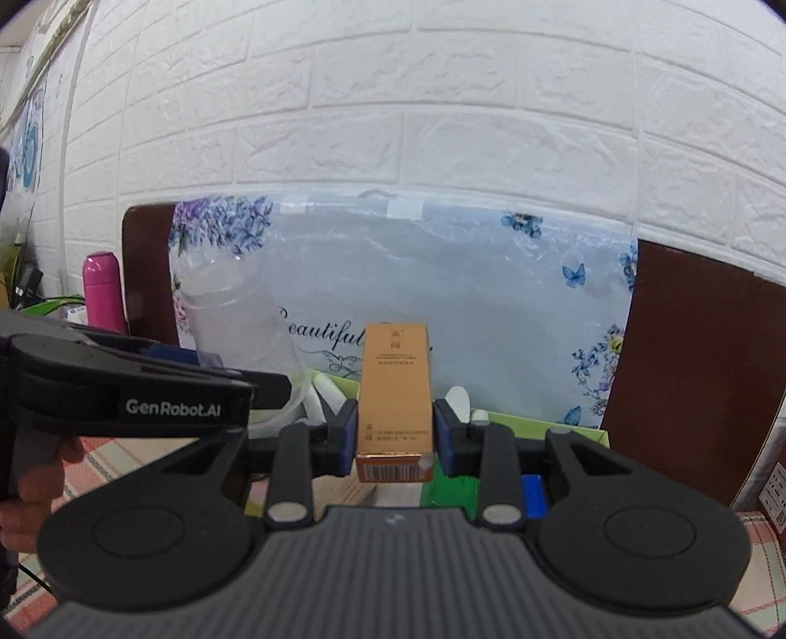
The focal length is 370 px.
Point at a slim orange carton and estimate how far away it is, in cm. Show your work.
Pixel: (396, 393)
Endpoints: (358, 403), (432, 403)
Size in pixels = 432 - 358 = 74 px
Real size: about 2.7 cm
Distance = focal length * real size / size in pixels = 370 * 2.7 / 74 = 13.5 cm
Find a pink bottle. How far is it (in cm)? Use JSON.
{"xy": [102, 290], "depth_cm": 39.1}
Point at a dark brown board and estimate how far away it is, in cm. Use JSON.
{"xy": [688, 369], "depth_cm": 22.6}
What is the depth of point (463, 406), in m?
0.276
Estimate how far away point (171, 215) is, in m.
0.381
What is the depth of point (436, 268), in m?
0.282
